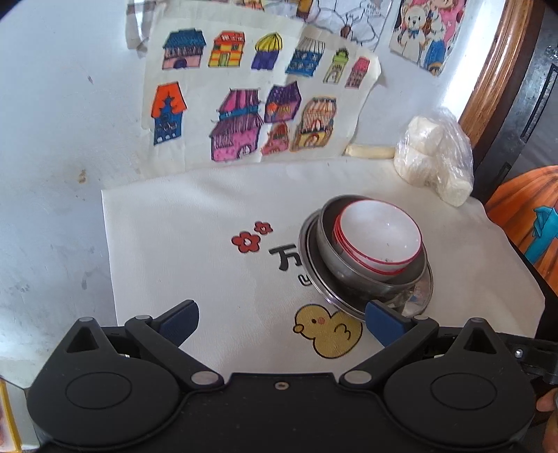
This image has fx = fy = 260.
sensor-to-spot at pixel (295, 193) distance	0.365 meters.
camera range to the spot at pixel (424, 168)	0.465 meters.
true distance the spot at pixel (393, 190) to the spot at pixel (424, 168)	0.099 meters.
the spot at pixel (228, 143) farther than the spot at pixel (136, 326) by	0.265 meters.
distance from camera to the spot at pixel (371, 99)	0.424 meters.
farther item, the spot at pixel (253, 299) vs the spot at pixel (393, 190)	The spot at pixel (393, 190).
